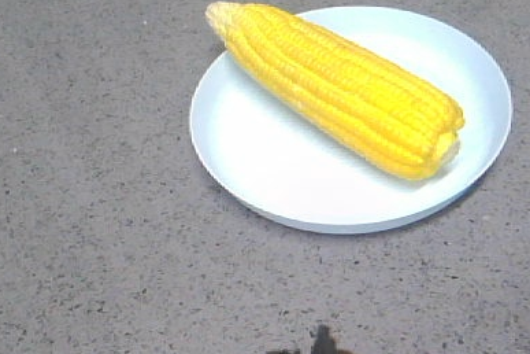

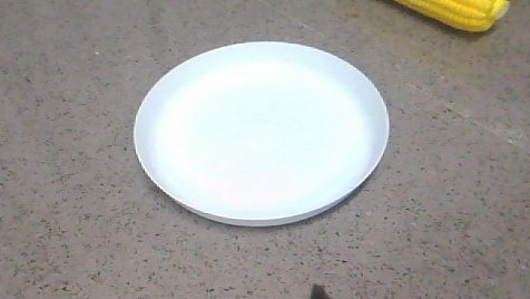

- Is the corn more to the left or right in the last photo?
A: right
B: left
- A
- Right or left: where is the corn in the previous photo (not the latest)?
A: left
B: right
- B
